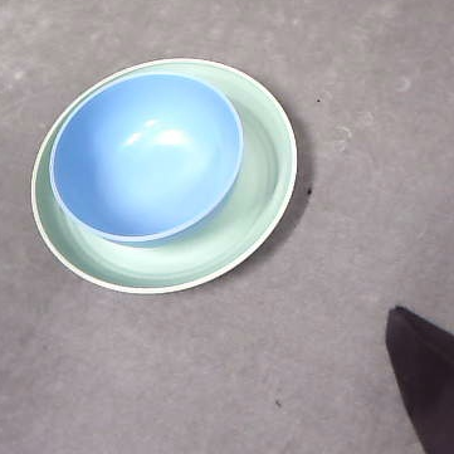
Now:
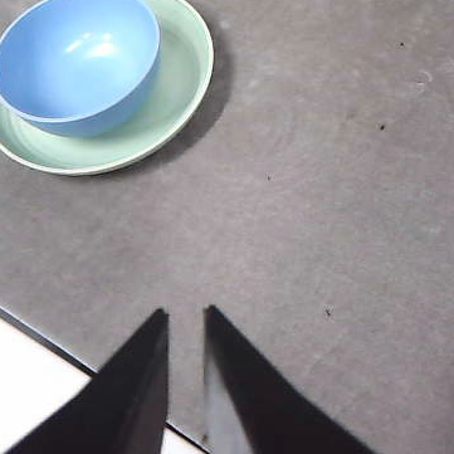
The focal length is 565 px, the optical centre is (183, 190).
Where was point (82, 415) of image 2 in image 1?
on the gripper
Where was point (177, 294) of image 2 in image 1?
[122, 403]
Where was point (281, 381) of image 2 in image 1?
on the gripper
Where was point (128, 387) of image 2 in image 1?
on the gripper
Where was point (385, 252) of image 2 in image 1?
[328, 328]
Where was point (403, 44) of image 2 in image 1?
[319, 101]
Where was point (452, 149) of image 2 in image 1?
[380, 208]
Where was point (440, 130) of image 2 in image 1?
[366, 188]
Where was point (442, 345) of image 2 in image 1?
[395, 424]
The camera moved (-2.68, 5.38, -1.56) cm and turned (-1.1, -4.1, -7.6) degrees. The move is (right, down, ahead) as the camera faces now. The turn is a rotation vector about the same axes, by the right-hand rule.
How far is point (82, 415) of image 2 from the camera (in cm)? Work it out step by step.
Same point in image 1: it moves with the camera, so can't triangulate
Depth by eye ~ 8.0 cm
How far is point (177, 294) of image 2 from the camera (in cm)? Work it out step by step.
Same point in image 1: (122, 403)
Lens distortion: small
Corrected for the turn = (122, 403) rotated by (1.1, 4.1, 7.6) degrees = (136, 382)
Parallax in y = 382 - 294 = 88 px
Pixels from centre = 382 - 190 = 192 px
Depth = (focal length * move down - pixels from centre * move ahead) / parallax = (565 * 5.38 - 192 * (-1.56)) / 88 = (3039.7 - (-299.52)) / 88 = 3339.22 / 88 = 37.9 cm
